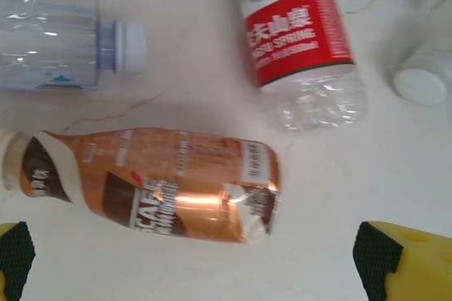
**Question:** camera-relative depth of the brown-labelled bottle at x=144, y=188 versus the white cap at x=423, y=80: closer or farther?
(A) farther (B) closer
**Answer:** (B) closer

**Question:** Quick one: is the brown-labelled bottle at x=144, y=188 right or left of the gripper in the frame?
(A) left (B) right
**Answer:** (A) left

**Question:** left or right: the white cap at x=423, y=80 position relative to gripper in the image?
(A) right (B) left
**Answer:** (A) right

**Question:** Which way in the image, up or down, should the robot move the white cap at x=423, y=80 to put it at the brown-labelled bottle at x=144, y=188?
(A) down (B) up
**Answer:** (A) down

